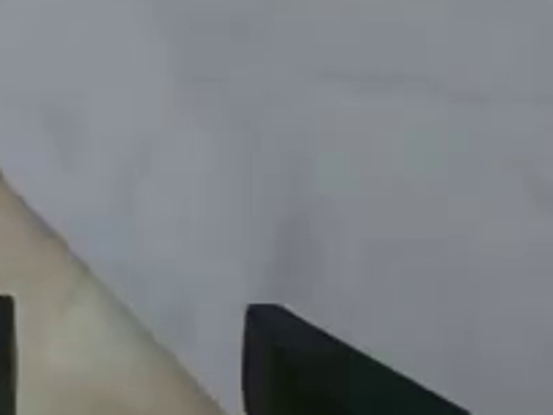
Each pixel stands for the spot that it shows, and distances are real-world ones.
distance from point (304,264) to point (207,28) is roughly 5.8 cm
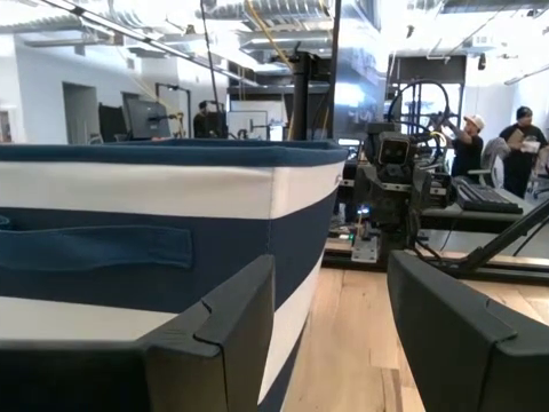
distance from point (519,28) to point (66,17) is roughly 619.2 cm
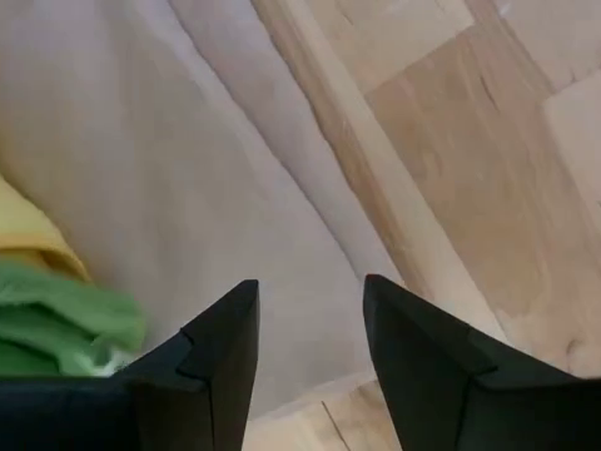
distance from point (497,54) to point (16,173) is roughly 19.9 cm
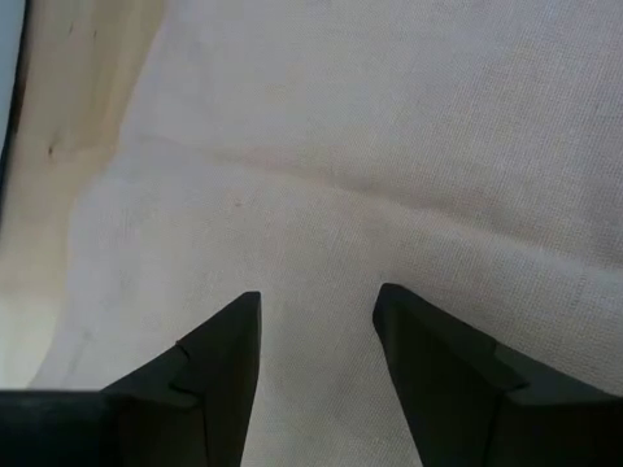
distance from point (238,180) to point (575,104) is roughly 9.2 cm
